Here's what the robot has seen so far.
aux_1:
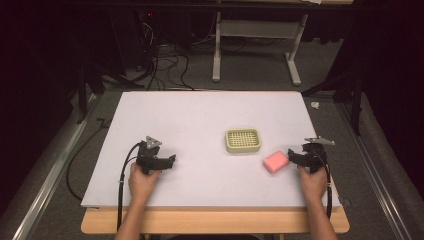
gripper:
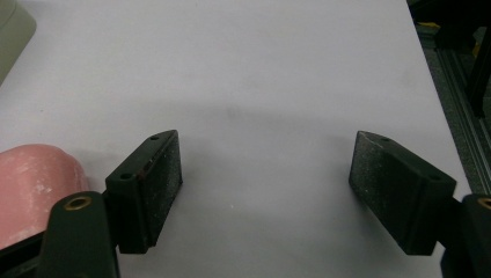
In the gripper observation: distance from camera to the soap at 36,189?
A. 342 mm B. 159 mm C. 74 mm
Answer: C
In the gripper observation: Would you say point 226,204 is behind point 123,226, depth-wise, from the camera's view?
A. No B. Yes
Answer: B
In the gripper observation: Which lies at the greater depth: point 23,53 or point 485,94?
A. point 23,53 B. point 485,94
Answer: B
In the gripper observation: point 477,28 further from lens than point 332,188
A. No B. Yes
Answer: B
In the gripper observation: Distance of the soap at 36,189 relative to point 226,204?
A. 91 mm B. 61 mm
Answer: B
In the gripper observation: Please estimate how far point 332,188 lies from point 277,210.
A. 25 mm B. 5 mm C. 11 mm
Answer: A
